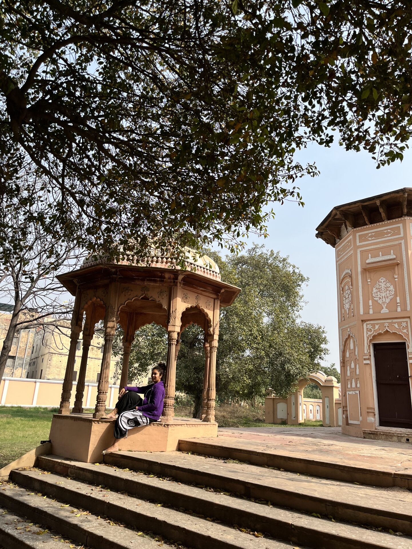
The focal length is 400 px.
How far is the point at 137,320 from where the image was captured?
35.7ft

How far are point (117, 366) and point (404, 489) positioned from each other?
27.3m

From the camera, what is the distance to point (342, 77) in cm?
398

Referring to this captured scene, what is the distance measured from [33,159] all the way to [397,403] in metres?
11.3

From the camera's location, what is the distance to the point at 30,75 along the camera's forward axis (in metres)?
4.90

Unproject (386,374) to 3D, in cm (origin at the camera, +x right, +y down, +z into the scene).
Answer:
(540, 300, 1205)

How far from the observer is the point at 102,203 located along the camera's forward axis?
6531 mm

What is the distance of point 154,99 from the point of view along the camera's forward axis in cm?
566

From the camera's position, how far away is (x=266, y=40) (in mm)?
3471

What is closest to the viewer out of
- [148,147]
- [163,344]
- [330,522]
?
[330,522]

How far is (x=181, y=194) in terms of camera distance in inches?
230

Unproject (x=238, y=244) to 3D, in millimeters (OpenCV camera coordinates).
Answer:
(537, -504, 6711)

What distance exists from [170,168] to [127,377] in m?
6.41

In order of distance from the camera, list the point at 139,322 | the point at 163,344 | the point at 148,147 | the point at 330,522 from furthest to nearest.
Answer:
the point at 163,344, the point at 139,322, the point at 148,147, the point at 330,522

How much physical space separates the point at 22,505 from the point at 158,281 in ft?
14.0

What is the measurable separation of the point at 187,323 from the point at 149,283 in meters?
2.93

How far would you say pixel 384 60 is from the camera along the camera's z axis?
4.07m

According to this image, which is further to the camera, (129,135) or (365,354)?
(365,354)

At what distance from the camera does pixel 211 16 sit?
4.12 m

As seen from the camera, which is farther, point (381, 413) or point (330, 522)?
point (381, 413)

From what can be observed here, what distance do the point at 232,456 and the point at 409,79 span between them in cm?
543

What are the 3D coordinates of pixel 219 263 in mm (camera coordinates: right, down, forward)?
(650, -536, 20078)

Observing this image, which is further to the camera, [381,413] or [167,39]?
[381,413]
